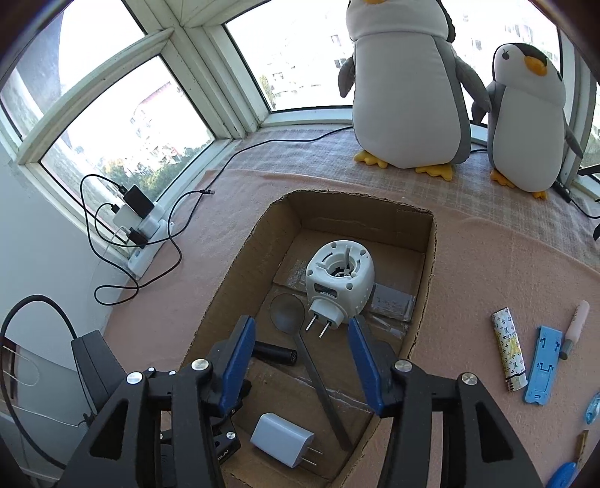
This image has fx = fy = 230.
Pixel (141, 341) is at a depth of 30.0cm.
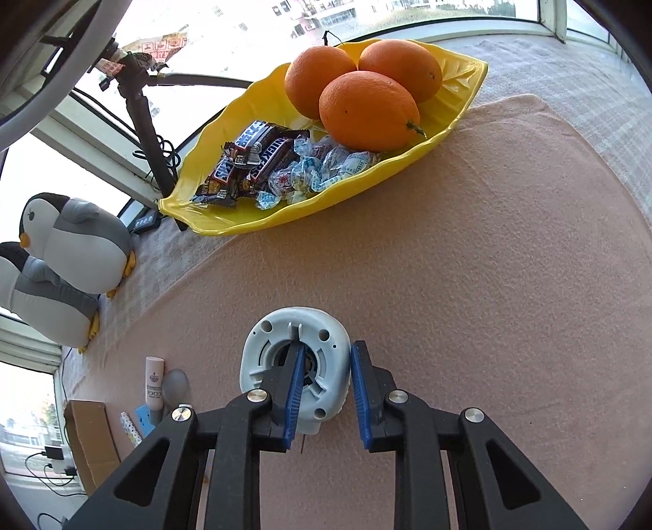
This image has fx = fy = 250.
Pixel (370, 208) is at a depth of 17.5cm.
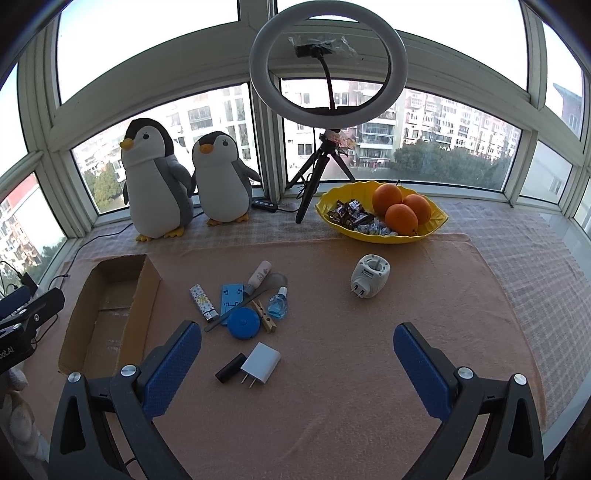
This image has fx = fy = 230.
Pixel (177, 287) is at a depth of 39.5cm.
